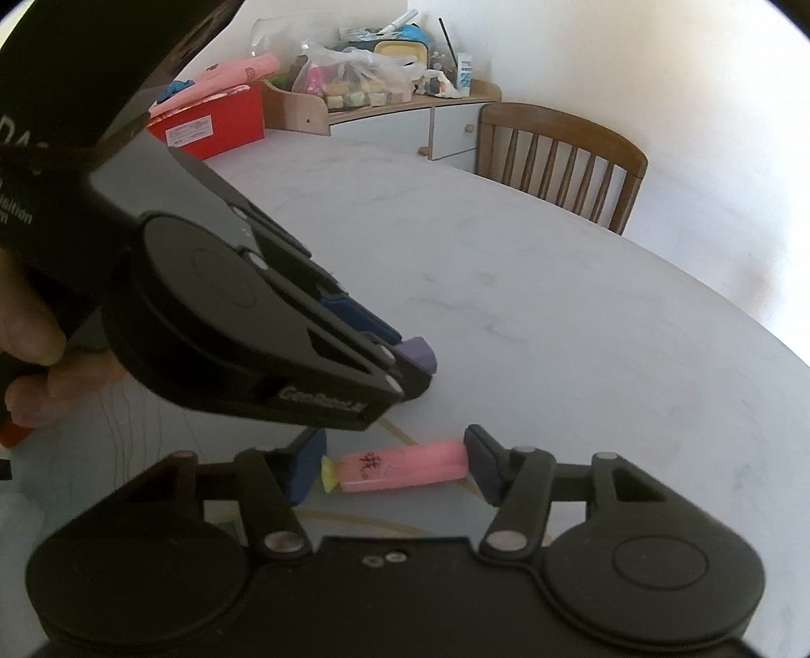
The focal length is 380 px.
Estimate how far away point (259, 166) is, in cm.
44.6
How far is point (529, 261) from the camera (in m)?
0.278
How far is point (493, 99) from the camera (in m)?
0.834
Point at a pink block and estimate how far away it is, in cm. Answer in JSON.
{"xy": [431, 462], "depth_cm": 14.0}
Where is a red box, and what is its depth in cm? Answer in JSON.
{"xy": [229, 119], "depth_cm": 48.7}
